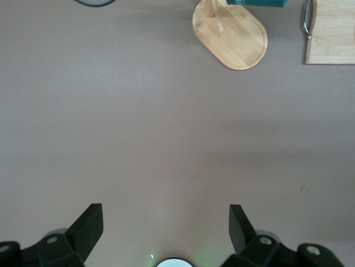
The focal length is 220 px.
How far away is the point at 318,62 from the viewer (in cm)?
56.3

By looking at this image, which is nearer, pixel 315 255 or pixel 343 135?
pixel 315 255

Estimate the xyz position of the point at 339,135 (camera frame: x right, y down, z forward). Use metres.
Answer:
(0.460, -0.003, 0.611)

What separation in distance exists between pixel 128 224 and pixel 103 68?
485 millimetres

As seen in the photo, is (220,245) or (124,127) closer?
(124,127)

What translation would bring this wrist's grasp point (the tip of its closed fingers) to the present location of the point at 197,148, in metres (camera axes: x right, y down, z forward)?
(0.063, -0.026, 0.471)

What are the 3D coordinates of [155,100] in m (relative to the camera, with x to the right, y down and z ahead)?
(-0.068, -0.101, 0.615)

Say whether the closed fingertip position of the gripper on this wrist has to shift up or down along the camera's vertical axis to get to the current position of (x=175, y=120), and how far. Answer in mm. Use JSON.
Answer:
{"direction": "up", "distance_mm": 107}

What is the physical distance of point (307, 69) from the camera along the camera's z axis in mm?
583

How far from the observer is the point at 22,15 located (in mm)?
587

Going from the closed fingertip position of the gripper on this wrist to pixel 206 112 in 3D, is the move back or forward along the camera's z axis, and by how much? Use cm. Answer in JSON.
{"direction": "forward", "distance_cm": 45.1}

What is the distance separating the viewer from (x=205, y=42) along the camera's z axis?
0.571 m

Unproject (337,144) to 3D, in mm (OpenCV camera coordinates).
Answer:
(458, 24, 616)

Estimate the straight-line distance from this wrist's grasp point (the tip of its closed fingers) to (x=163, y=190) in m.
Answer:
0.513

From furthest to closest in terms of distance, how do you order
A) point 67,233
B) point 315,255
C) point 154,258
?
1. point 154,258
2. point 67,233
3. point 315,255

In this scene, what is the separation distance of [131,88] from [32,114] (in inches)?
12.26

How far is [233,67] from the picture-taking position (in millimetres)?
580

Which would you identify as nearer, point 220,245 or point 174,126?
point 174,126

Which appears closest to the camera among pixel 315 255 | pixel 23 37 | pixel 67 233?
pixel 315 255

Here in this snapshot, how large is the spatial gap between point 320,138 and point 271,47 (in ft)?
0.971

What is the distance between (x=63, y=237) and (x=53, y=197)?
686 millimetres

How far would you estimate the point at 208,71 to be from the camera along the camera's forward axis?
595 millimetres

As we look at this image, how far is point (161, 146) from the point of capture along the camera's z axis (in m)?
0.639

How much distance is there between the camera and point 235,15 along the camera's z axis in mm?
556

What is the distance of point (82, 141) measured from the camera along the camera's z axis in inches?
25.42

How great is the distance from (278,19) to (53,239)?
0.666 m

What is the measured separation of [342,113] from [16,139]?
0.964 m
